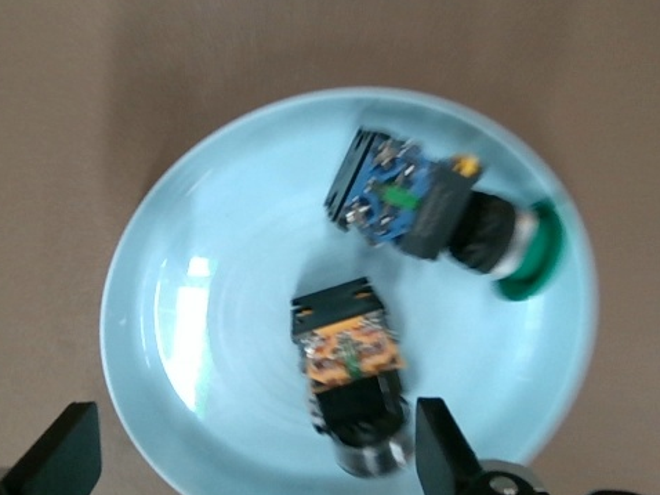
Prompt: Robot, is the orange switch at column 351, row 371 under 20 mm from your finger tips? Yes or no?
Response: no

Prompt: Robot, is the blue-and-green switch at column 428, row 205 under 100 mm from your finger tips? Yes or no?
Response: yes

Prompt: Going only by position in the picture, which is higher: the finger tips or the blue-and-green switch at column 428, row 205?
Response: the blue-and-green switch at column 428, row 205

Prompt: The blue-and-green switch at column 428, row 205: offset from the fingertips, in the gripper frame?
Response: 54 mm right, then 62 mm up, then 14 mm forward

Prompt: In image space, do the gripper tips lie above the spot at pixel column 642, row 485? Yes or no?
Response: yes

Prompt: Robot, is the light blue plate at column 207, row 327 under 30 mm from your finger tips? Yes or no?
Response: no

